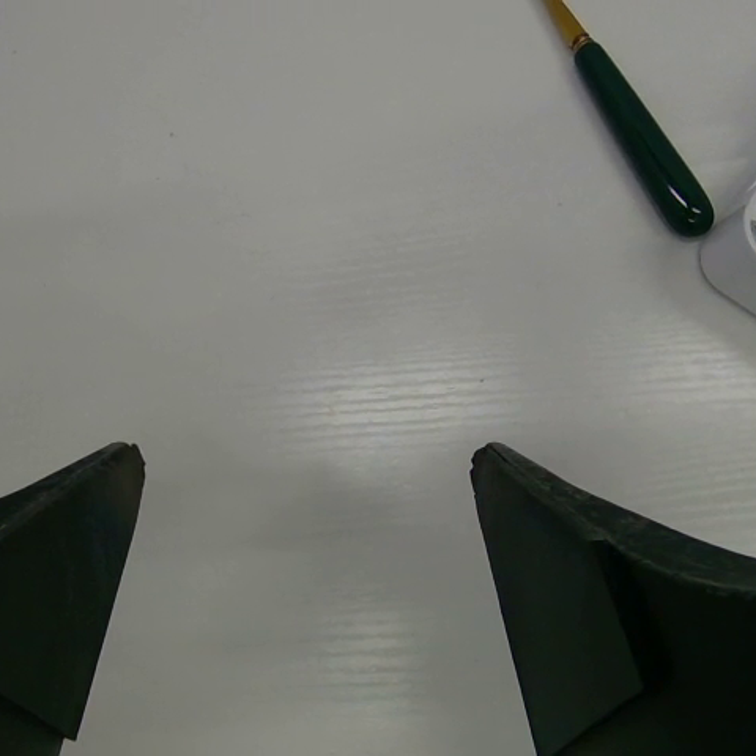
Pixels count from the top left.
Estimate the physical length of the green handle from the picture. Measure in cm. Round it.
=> 8 centimetres
